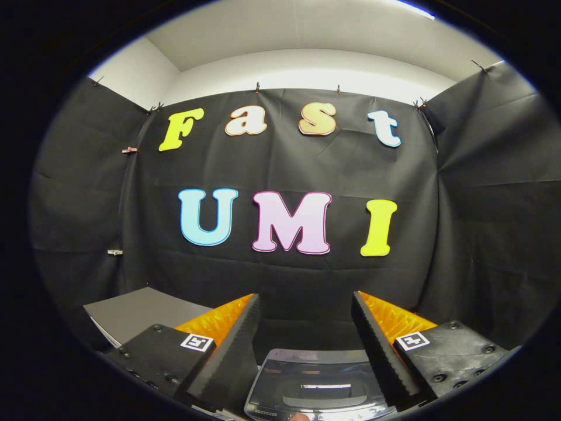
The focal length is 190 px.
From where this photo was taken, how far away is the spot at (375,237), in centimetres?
79.1 cm
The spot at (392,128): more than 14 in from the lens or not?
yes
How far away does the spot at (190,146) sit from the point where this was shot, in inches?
37.6 in
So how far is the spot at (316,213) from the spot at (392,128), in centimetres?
69.8 cm
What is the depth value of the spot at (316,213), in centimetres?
84.3 cm
